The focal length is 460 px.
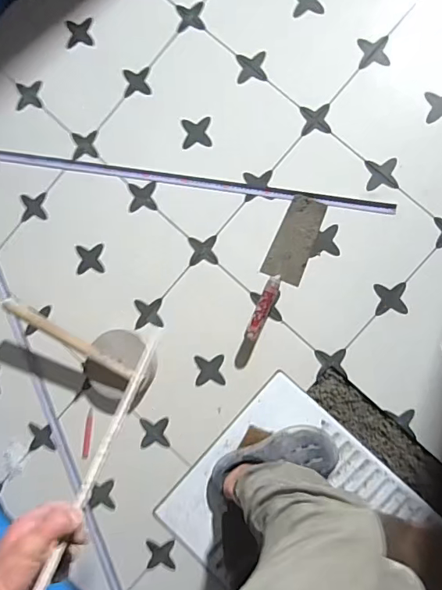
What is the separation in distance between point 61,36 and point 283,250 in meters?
0.761

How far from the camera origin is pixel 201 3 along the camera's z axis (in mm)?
1108

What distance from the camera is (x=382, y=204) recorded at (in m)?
0.987

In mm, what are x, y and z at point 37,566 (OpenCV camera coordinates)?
(-170, 256, 449)

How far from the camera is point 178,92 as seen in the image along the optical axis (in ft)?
3.611

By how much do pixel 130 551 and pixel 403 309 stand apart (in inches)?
32.90

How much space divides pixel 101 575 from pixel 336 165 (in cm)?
107.8

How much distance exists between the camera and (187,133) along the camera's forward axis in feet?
3.595

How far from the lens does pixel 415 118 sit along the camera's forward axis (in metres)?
0.990

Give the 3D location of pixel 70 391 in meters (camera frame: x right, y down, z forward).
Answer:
(-0.350, 0.228, 1.124)

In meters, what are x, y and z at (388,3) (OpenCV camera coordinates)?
(0.388, -0.672, 1.031)

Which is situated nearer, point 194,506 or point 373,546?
point 373,546

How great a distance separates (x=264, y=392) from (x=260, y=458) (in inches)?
5.60

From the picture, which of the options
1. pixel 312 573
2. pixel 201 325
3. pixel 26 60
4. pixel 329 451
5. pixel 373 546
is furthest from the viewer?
pixel 26 60

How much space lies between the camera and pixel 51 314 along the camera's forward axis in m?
1.137

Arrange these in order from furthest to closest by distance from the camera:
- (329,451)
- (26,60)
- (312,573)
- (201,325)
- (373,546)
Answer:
(26,60), (201,325), (329,451), (373,546), (312,573)

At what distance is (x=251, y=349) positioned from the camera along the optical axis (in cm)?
104.3

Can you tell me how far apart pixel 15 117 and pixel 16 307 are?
479 millimetres

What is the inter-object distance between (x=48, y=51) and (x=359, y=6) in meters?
0.760

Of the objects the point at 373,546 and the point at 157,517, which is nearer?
the point at 373,546

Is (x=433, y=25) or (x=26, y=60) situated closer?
(x=433, y=25)

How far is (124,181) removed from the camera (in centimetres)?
112.3

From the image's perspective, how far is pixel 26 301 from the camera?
115.4cm
